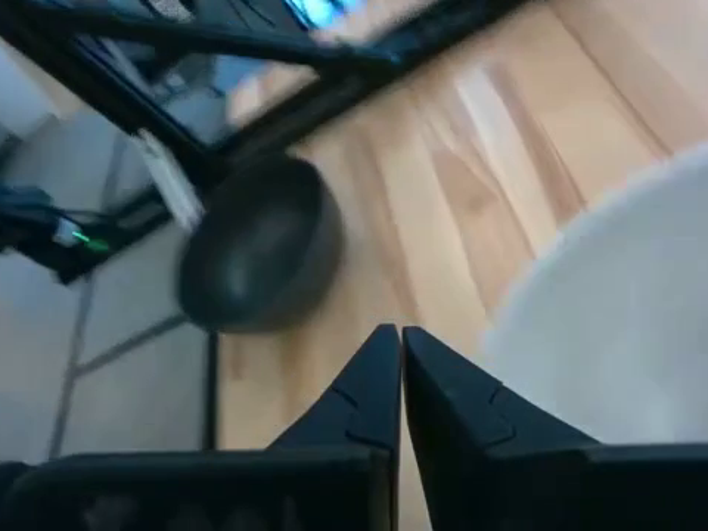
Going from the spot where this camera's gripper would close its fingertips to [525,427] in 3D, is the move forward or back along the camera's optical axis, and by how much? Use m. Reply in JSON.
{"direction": "back", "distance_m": 0.046}

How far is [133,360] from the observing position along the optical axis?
1.98m

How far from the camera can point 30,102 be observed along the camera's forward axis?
378.3 cm

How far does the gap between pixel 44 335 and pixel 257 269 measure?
2612mm

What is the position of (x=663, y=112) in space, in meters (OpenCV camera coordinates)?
(0.206, -0.102, 0.313)

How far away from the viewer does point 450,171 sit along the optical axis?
38.7 centimetres

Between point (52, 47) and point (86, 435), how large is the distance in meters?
1.91

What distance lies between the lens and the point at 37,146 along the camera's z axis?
399.5 centimetres

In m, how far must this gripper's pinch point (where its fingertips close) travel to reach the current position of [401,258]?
0.27

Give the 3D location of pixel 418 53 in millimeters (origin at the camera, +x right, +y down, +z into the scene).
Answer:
(62, -203, 458)

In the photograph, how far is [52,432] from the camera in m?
2.06

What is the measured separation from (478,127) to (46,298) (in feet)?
9.73

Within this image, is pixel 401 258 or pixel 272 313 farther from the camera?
pixel 401 258

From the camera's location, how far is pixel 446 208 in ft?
1.22

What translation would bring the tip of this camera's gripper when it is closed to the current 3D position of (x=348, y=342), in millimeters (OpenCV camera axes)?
(-17, 40, 254)

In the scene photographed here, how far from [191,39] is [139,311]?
75.94 inches

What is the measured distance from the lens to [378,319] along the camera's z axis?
0.36 m

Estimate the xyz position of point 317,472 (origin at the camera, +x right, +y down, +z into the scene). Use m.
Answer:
(-0.003, 0.015, 0.035)

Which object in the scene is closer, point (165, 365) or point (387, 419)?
point (387, 419)

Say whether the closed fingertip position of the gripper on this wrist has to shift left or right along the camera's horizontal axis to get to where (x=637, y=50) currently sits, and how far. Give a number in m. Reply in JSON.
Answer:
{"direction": "right", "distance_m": 0.196}

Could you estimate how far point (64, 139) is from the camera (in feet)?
12.14

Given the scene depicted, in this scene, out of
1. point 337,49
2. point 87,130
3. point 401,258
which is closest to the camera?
point 401,258

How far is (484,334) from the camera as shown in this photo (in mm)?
307

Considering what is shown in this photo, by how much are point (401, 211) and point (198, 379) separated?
4.968ft

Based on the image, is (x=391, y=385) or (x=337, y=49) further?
(x=337, y=49)

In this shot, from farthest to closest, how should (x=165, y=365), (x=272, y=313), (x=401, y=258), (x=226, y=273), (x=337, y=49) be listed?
1. (x=165, y=365)
2. (x=337, y=49)
3. (x=226, y=273)
4. (x=401, y=258)
5. (x=272, y=313)

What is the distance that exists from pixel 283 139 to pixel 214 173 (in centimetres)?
8.6
